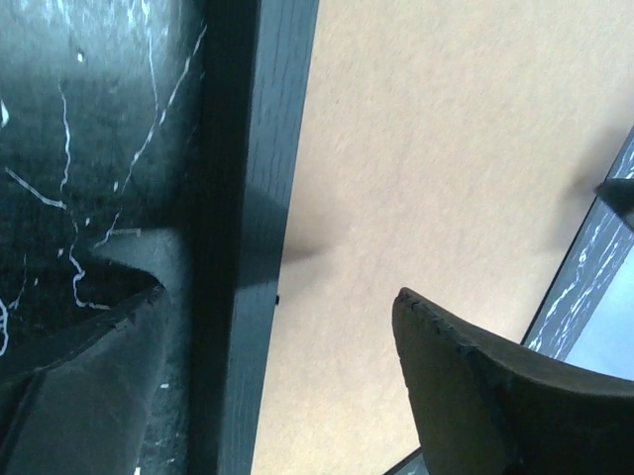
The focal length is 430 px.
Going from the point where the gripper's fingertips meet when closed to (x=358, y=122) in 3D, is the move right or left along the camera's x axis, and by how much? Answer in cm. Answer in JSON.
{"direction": "right", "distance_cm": 2.7}

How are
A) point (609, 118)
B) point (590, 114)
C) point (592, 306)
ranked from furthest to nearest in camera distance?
point (592, 306), point (609, 118), point (590, 114)

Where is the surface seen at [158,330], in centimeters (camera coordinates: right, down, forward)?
(-5.1, 3.0, 13.4)

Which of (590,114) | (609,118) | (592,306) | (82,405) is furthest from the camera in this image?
(592,306)

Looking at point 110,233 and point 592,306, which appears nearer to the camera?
point 110,233

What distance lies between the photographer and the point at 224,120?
0.119 metres

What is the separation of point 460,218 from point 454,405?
0.137 meters

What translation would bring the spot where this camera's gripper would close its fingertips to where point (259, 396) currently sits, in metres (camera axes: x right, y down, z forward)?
(-0.010, 0.044, 0.019)

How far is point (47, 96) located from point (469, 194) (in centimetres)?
18.3

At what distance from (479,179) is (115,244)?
169 millimetres

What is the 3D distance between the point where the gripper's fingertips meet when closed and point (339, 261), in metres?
0.034

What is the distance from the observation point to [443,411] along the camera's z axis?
0.104 metres

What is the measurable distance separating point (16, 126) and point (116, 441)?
0.080 m

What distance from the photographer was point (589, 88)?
0.812 feet

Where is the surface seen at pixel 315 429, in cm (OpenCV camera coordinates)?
(-0.1, 10.2, 22.4)

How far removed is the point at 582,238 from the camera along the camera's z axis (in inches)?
18.41

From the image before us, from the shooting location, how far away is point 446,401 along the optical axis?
103 millimetres

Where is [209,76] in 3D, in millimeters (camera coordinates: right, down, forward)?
(-31, -46, 120)

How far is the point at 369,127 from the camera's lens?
150mm

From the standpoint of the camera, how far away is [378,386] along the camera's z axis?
24.8 cm

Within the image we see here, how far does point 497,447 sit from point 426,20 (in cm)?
12.9

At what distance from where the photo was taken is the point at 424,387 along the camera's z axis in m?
0.119

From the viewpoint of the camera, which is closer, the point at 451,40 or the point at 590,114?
the point at 451,40

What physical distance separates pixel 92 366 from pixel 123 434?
2.9 centimetres

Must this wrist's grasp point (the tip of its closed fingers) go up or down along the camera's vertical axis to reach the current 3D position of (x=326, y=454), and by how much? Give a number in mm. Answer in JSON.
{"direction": "down", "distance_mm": 106}

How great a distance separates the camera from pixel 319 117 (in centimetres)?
13.5

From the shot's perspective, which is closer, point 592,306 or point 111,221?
point 111,221
